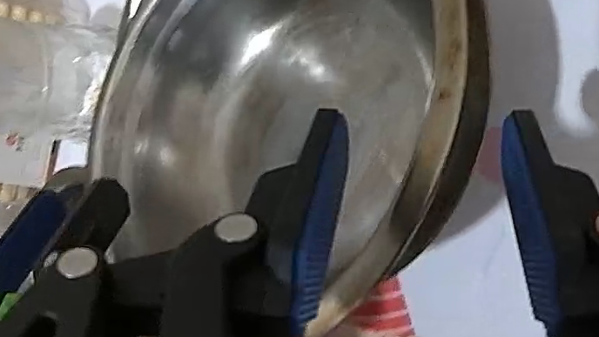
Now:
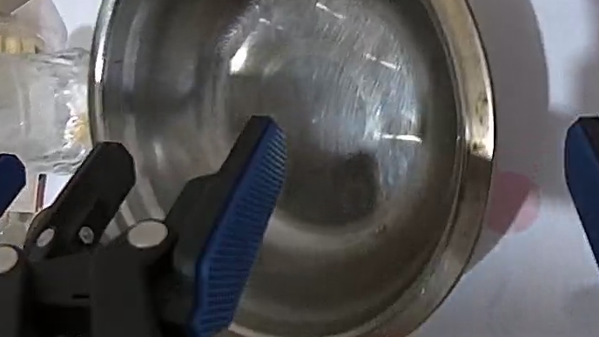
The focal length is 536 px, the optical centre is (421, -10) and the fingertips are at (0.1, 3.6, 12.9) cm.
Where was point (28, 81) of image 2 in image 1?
[53, 48]
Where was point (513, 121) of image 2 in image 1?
[508, 80]
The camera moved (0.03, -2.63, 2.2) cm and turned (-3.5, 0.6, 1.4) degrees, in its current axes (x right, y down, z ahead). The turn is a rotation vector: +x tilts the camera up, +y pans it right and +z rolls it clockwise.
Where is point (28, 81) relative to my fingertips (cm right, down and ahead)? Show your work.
Match in image 1: (53, 48)
Lens distortion: too large to triangulate
Estimated depth: about 22.4 cm
Right of the camera: about -20.7 cm
Down from the camera: about 4.8 cm
From the fingertips = (right, down, depth) - fingertips = (-20.7, 4.8, 22.4) - (0.1, 3.6, 12.9) = (-20.8, 1.2, 9.5) cm
Would closing now pinch that exact spot? no
